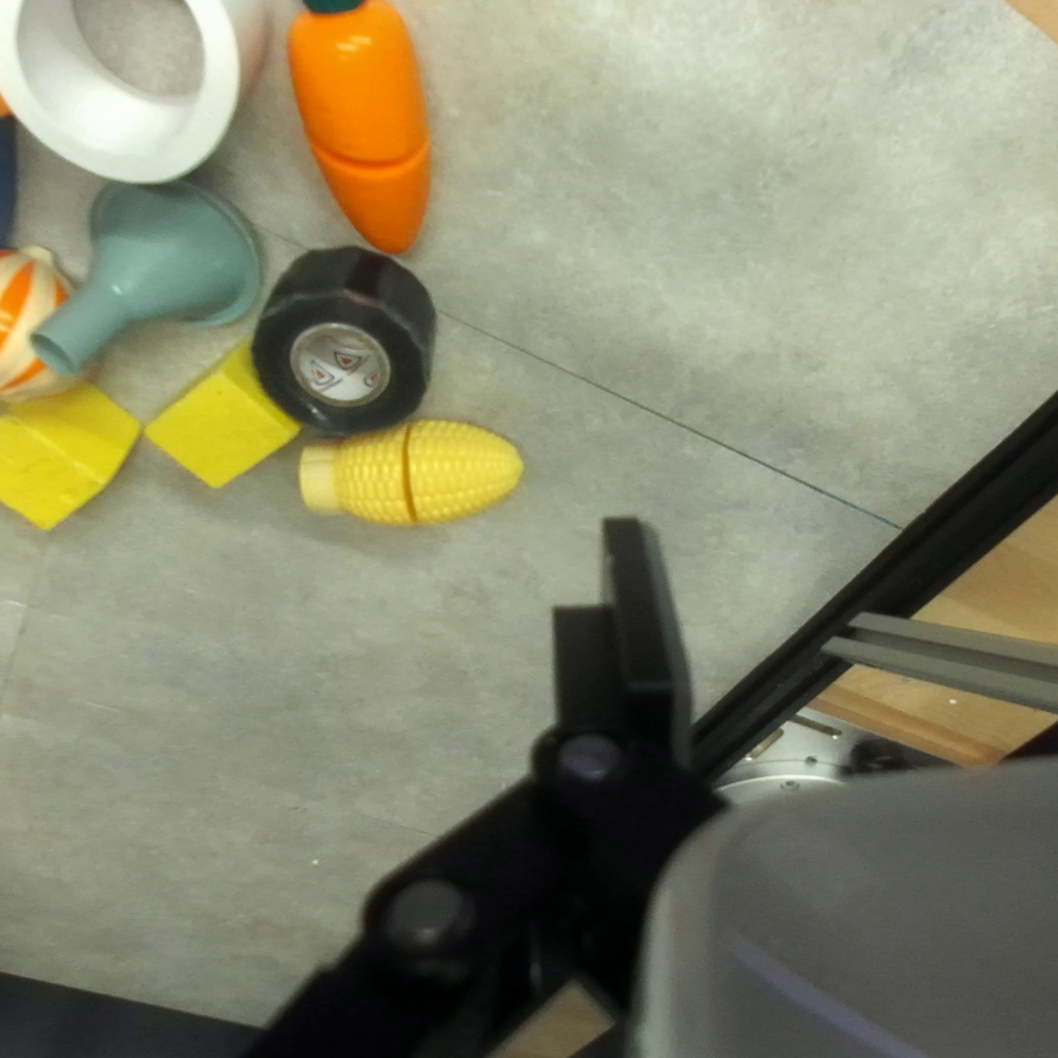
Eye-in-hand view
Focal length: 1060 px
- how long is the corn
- 3in
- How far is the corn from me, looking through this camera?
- 14in
